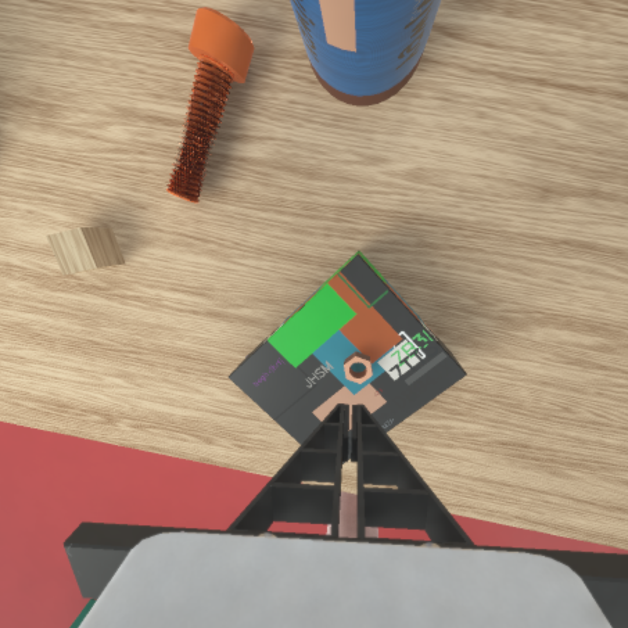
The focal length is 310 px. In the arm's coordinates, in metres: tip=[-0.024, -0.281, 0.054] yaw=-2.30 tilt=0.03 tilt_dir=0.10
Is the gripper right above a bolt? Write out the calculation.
Bolt: at (210, 93)
Going straight down, the gripper lands at: (354, 359)
Gap right in the picture ≈ -0.085 m
Gap up in the picture ≈ 0.147 m
Picture right, in the arm's axes = (cos(yaw), sin(yaw)) = (cos(-2.30), sin(-2.30)) = (-0.666, -0.746)
Picture up, in the arm's axes = (-sin(yaw), cos(yaw)) = (0.746, -0.666)
Move = gap right × picture right + gap up × picture up = -0.085 × (-0.666, -0.746) + 0.147 × (0.746, -0.666) = (0.166, -0.034) m
Target = tip + move = (-0.024, -0.281) + (0.166, -0.034) = (0.142, -0.315) m
Length of the move = √(0.166² + (-0.034)²) = 0.169 m
Lined up (within 0.02 m)? 0.169 ≥ 0.02, so no
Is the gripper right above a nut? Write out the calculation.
Nut: at (355, 374)
Going straight down, the gripper lands at: (354, 359)
Gap right in the picture ≈ 0.000 m
Gap up in the picture ≈ -0.012 m
Picture right, in the arm's axes = (cos(yaw), sin(yaw)) = (cos(-2.30), sin(-2.30)) = (-0.666, -0.746)
Picture up, in the arm's axes = (-sin(yaw), cos(yaw)) = (0.746, -0.666)
Move = gap right × picture right + gap up × picture up = 0.000 × (-0.666, -0.746) + (-0.012) × (0.746, -0.666) = (-0.009, 0.008) m
Target = tip + move = (-0.024, -0.281) + (-0.009, 0.008) = (-0.033, -0.273) m
Length of the move = √((-0.009)² + 0.008²) = 0.012 m
Lined up (within 0.02 m)? 0.012 < 0.02, so yes
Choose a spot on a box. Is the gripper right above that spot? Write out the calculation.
Box: at (332, 334)
Going straight down, the gripper lands at: (354, 359)
Gap right in the picture ≈ -0.015 m
Gap up in the picture ≈ 0.012 m
Picture right, in the arm's axes = (cos(yaw), sin(yaw)) = (cos(-2.30), sin(-2.30)) = (-0.666, -0.746)
Picture up, in the arm's axes = (-sin(yaw), cos(yaw)) = (0.746, -0.666)
Move = gap right × picture right + gap up × picture up = -0.015 × (-0.666, -0.746) + 0.012 × (0.746, -0.666) = (0.019, 0.003) m
Target = tip + move = (-0.024, -0.281) + (0.019, 0.003) = (-0.005, -0.278) m
Length of the move = √(0.019² + 0.003²) = 0.019 m
Lined up (within 0.02 m)? 0.019 < 0.02, so yes
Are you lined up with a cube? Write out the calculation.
Cube: at (85, 250)
Going straight down, the gripper lands at: (354, 359)
Gap right in the picture ≈ -0.177 m
Gap up in the picture ≈ 0.062 m
Picture right, in the arm's axes = (cos(yaw), sin(yaw)) = (cos(-2.30), sin(-2.30)) = (-0.666, -0.746)
Picture up, in the arm's axes = (-sin(yaw), cos(yaw)) = (0.746, -0.666)
Move = gap right × picture right + gap up × picture up = -0.177 × (-0.666, -0.746) + 0.062 × (0.746, -0.666) = (0.164, 0.091) m
Target = tip + move = (-0.024, -0.281) + (0.164, 0.091) = (0.140, -0.190) m
Length of the move = √(0.164² + 0.091²) = 0.188 m
Lined up (within 0.02 m)? 0.188 ≥ 0.02, so no
